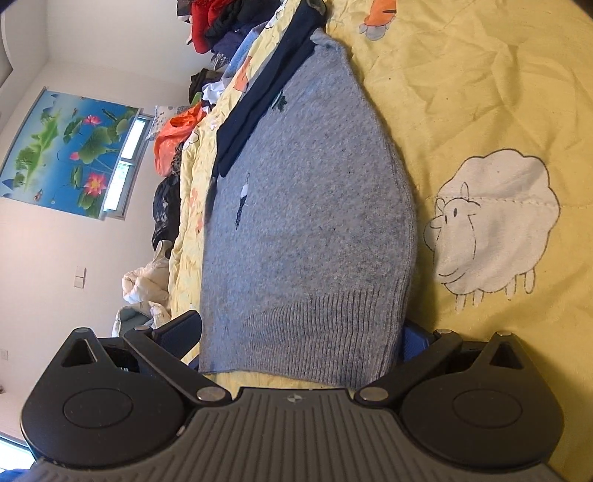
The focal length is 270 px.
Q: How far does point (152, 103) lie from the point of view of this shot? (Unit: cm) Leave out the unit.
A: 235
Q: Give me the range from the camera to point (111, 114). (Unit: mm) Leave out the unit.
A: 2084
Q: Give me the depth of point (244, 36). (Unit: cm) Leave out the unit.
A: 130
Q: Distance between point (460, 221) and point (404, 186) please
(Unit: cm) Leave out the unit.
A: 4
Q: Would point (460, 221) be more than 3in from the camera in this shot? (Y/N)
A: Y
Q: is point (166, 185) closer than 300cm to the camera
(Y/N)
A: Y
